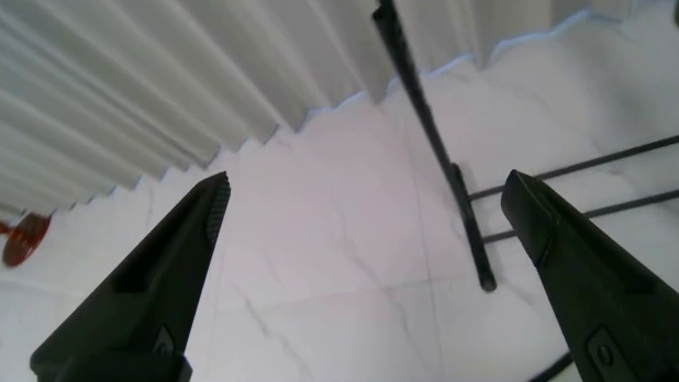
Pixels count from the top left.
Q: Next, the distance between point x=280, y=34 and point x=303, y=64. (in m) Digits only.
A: 0.15
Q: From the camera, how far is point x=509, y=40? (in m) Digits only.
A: 1.31
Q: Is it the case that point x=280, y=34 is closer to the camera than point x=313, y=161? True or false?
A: True.
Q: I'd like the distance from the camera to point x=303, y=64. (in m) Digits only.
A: 1.36
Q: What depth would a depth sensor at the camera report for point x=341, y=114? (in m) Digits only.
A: 1.52
